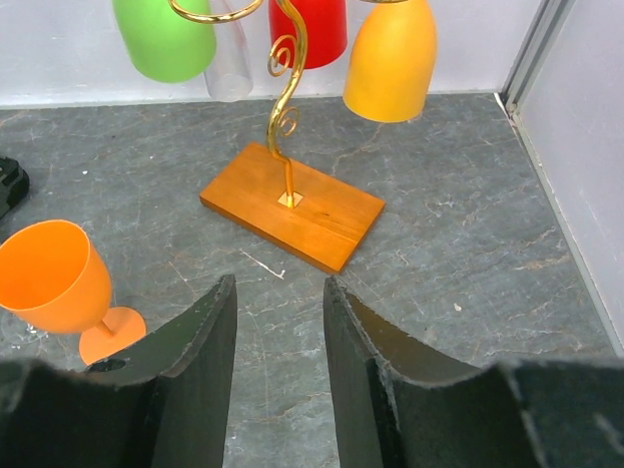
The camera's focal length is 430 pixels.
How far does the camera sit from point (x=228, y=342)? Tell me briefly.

Point (x=228, y=342) appears at a camera distance of 11.6 cm.

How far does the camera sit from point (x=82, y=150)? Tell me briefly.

Point (x=82, y=150) appears at a camera distance of 63.5 cm.

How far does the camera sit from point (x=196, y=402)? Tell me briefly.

Point (x=196, y=402) appears at a camera distance of 7.6 cm.

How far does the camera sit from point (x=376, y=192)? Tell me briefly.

Point (x=376, y=192) appears at a camera distance of 59.0 cm.

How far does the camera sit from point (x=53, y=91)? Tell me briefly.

Point (x=53, y=91) appears at a camera distance of 69.4 cm.

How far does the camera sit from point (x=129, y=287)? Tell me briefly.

Point (x=129, y=287) appears at a camera distance of 50.5 cm.

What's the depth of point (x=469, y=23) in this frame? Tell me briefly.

Point (x=469, y=23) appears at a camera distance of 64.5 cm.

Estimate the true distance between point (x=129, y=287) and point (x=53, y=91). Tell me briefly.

Measured in 3D, the distance from point (x=129, y=287) to point (x=53, y=91) is 41.6 cm.

